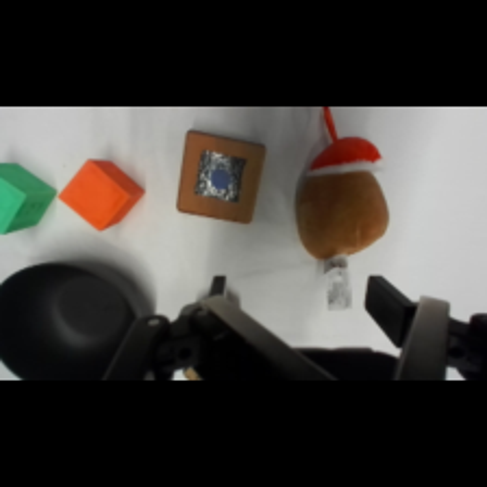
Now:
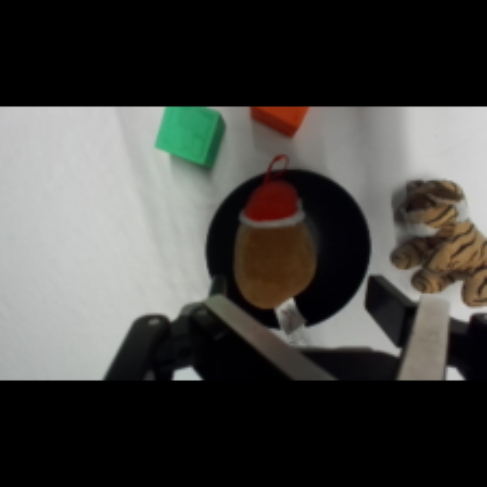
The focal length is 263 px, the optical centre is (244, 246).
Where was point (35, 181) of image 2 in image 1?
out of view
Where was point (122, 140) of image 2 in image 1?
out of view
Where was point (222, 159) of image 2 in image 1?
[49, 220]
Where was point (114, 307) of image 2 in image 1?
out of view
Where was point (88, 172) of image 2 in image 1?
out of view
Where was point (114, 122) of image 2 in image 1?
out of view
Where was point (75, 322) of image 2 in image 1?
out of view
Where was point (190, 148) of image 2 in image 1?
out of view
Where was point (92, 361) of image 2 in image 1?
out of view
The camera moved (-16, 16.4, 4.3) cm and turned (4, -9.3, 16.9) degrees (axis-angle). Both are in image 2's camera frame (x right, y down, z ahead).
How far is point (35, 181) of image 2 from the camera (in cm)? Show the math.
Same point in image 1: out of view, so can't triangulate
Depth by eye: about 34.2 cm
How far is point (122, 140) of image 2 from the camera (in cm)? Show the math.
Same point in image 1: out of view, so can't triangulate
Depth by eye: about 32.7 cm
